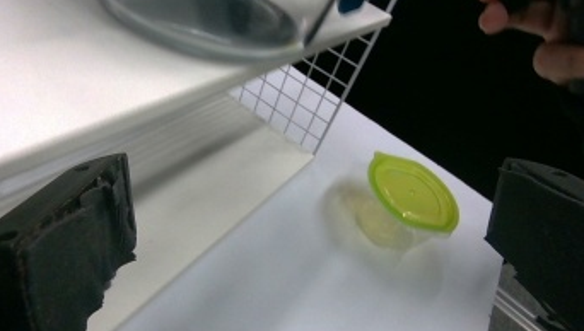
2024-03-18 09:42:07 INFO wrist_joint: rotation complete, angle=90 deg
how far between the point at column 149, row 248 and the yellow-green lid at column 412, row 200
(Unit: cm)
26.0 cm
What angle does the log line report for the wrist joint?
The log line reports an angle of 90 degrees.
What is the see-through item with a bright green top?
A lidded plastic container
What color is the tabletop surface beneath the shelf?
The tabletop surface is white.
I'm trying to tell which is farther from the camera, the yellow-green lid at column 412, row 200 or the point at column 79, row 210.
The yellow-green lid at column 412, row 200
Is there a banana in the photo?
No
